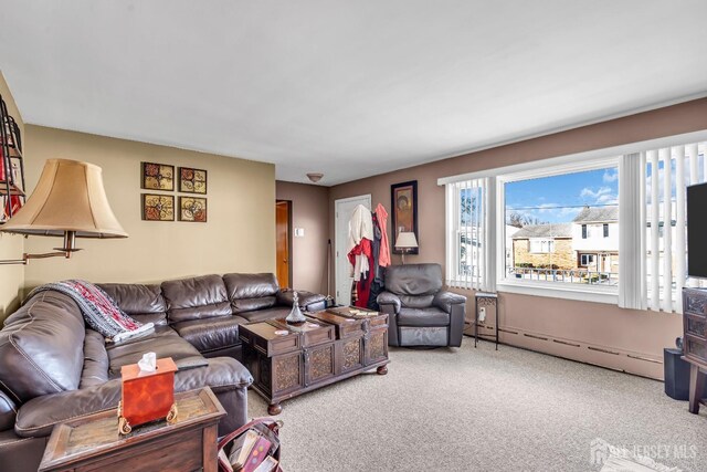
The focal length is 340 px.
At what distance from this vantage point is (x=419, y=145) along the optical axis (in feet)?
13.5

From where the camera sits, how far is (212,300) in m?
3.83

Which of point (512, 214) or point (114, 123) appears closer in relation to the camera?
point (114, 123)

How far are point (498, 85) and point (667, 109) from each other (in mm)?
1664

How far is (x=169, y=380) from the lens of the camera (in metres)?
1.17

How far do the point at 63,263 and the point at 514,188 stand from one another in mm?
5057

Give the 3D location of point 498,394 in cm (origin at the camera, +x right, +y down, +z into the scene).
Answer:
(118, 128, 273)

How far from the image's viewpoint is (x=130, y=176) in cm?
381

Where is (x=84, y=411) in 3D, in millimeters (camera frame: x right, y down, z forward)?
(-1013, 662, 1269)

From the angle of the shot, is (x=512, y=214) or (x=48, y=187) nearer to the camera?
(x=48, y=187)

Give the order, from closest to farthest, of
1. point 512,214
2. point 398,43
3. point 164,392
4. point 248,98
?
point 164,392 → point 398,43 → point 248,98 → point 512,214

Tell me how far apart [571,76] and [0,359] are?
3.46 m

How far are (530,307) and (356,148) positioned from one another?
2778mm

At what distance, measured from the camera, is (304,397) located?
106 inches

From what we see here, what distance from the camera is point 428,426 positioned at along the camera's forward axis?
226 cm

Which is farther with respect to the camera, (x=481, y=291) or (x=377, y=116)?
(x=481, y=291)

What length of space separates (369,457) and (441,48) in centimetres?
245

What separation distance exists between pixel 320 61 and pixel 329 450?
7.93ft

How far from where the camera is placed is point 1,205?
216 centimetres

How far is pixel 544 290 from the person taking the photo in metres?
3.74

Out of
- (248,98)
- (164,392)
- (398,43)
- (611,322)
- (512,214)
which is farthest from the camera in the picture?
(512,214)

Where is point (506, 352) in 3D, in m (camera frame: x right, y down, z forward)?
(1.72, 1.30, 3.78)

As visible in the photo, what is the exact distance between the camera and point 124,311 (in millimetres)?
3268
